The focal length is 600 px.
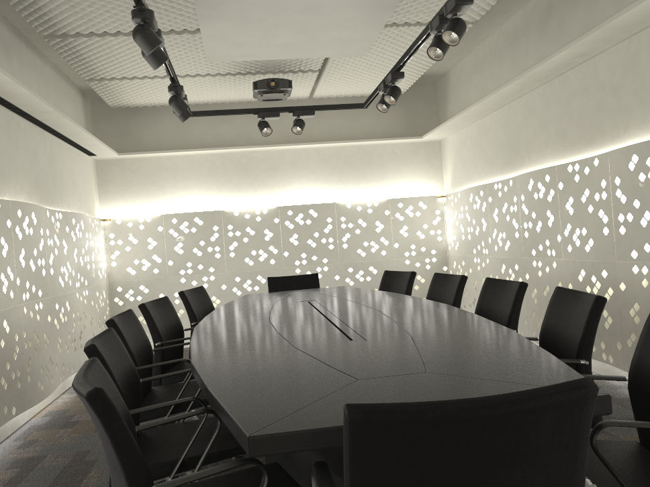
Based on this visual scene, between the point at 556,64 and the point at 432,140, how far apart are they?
9.01 feet

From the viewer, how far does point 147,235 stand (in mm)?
6078

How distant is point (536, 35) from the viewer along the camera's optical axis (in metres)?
4.38

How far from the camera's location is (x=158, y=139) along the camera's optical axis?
20.4 ft

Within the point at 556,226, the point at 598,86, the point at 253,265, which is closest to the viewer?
the point at 598,86

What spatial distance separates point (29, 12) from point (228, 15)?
4.73ft

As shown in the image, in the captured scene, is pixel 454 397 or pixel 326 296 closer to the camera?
pixel 454 397

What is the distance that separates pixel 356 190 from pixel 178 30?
2982 mm

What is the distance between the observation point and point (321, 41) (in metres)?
3.42

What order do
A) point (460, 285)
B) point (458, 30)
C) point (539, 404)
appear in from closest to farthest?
point (539, 404) < point (458, 30) < point (460, 285)

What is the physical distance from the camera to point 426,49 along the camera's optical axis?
4826 mm

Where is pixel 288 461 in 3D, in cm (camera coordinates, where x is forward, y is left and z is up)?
(201, 12, -74)

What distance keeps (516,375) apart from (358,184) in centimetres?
518

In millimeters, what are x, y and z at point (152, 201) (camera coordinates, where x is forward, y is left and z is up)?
(6217, 1802, 439)

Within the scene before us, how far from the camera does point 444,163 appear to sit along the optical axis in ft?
21.5

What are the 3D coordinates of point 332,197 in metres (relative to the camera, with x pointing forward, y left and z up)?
(6.46, -0.08, 0.50)

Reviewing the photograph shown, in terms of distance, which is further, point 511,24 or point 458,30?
point 511,24

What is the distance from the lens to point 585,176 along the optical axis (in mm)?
3809

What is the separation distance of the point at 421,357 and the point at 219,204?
486cm

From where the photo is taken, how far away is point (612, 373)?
377 cm

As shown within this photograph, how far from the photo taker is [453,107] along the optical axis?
243 inches

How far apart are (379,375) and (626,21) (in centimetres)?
258

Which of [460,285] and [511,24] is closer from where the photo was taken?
[460,285]
